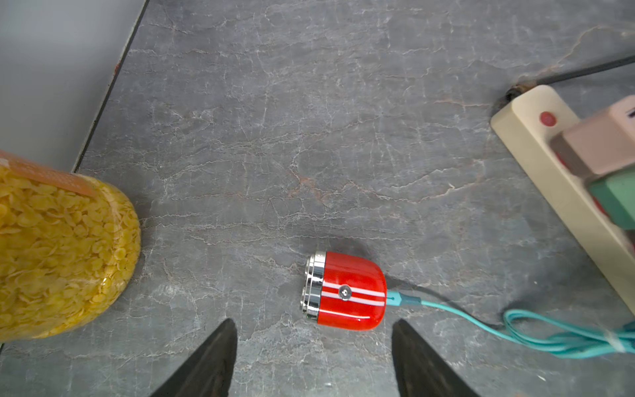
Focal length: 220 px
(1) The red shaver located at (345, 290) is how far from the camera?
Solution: Roughly 180 mm from the viewpoint.
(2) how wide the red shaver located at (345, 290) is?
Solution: Maybe 67 mm.
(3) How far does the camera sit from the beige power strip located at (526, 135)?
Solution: I'd say 209 mm.
